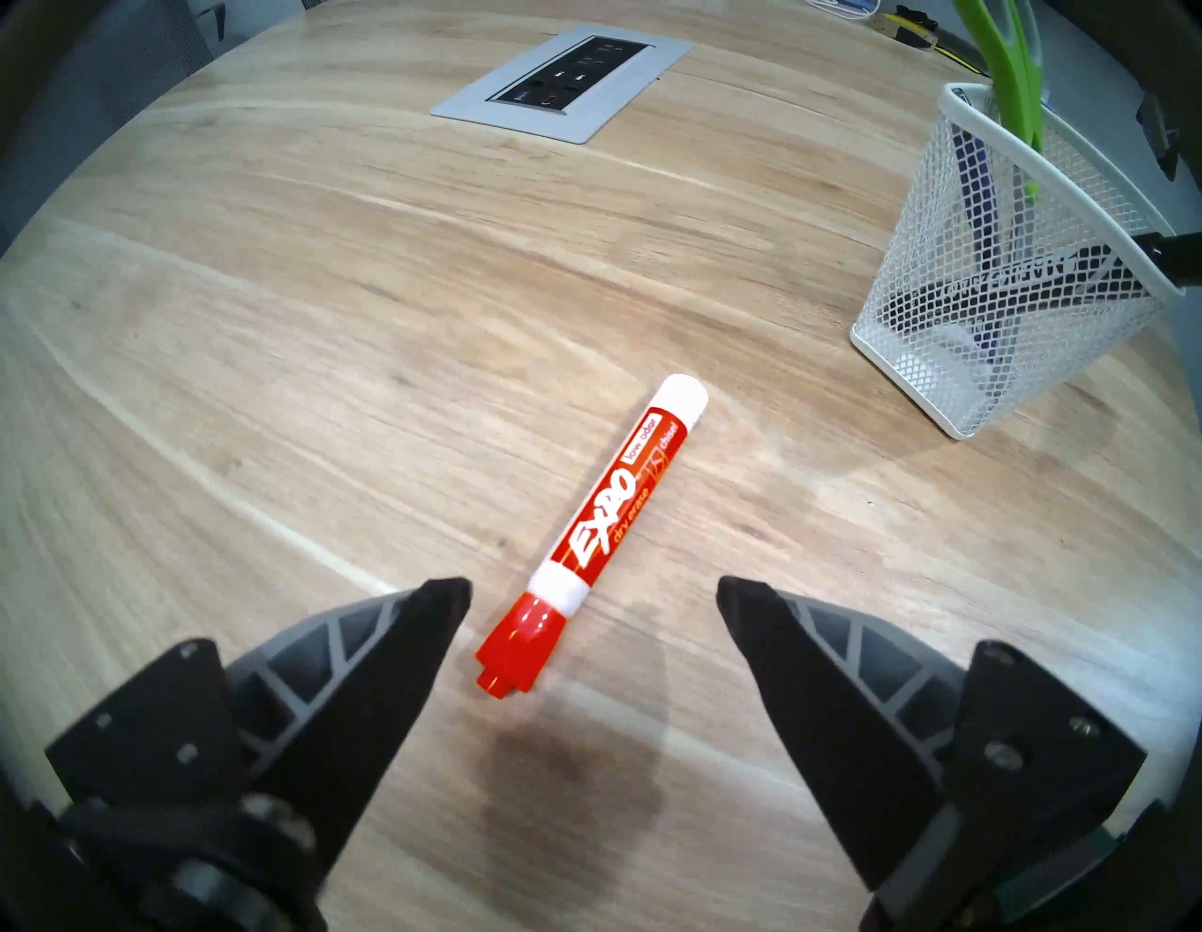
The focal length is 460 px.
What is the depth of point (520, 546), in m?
0.151
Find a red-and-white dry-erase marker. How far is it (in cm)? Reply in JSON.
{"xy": [515, 652], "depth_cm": 12.4}
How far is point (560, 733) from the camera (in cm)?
12.6
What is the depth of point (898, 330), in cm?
17.8
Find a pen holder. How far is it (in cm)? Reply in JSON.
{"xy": [1012, 279], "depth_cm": 12.2}
